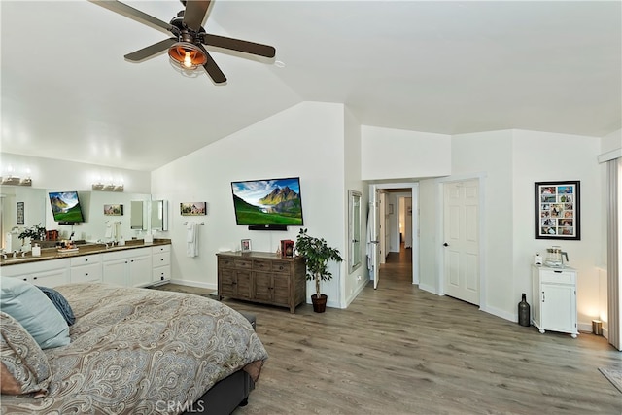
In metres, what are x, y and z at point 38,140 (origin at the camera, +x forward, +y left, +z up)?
(3.74, 3.73, 0.92)

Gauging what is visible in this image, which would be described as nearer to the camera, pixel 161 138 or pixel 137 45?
pixel 137 45

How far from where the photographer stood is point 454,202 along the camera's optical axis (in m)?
4.79

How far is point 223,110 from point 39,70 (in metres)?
2.02

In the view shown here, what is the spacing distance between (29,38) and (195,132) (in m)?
2.41

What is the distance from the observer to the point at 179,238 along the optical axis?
5684 mm

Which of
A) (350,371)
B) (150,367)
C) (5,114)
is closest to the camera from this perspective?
(150,367)

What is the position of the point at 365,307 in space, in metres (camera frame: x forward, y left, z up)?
(4.31, -0.87, -1.58)

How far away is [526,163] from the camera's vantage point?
380 centimetres

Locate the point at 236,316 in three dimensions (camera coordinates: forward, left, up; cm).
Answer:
(205, 56, -82)

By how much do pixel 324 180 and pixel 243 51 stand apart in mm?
2522

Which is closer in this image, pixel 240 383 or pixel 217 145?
pixel 240 383

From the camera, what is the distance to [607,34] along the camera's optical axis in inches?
71.0

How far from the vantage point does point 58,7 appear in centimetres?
212

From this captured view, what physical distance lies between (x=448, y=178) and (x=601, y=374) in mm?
3032

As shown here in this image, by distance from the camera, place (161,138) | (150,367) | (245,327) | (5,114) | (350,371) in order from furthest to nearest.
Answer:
(161,138) → (5,114) → (350,371) → (245,327) → (150,367)

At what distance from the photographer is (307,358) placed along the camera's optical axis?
282 cm

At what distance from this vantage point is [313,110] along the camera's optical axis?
4.43 m

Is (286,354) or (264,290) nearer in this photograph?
(286,354)

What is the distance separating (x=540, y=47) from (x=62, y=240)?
659 cm

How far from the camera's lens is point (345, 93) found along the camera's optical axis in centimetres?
376

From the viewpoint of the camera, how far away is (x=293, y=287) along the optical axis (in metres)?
4.05

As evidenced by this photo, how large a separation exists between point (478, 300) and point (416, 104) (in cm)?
317
